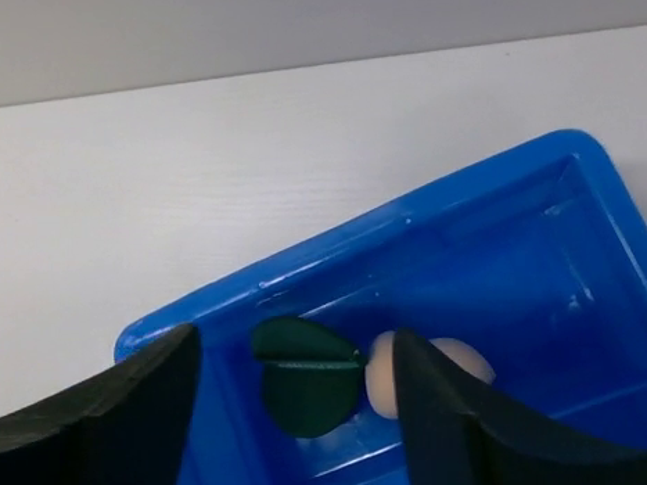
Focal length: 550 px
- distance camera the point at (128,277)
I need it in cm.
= 31.4
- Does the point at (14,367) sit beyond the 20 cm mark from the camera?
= Yes
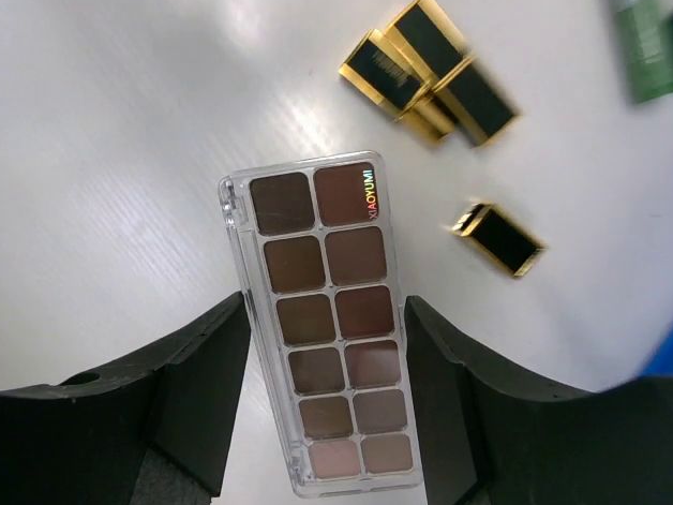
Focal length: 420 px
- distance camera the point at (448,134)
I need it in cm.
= 21.8
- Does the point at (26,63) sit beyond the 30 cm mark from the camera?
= No
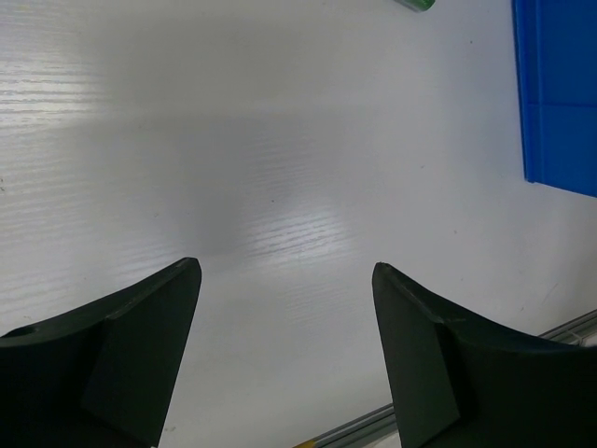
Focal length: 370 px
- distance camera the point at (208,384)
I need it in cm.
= 29.0
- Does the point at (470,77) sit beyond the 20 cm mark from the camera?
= Yes
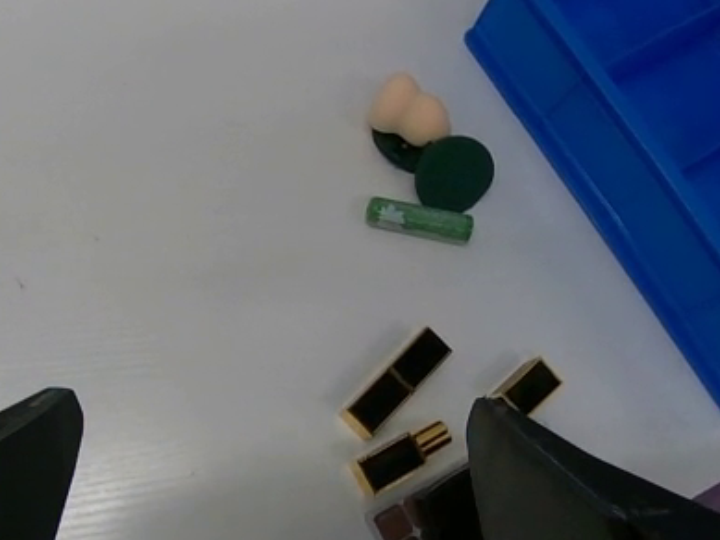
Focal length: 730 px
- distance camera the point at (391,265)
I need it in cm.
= 47.7
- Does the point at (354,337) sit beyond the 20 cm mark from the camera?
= Yes
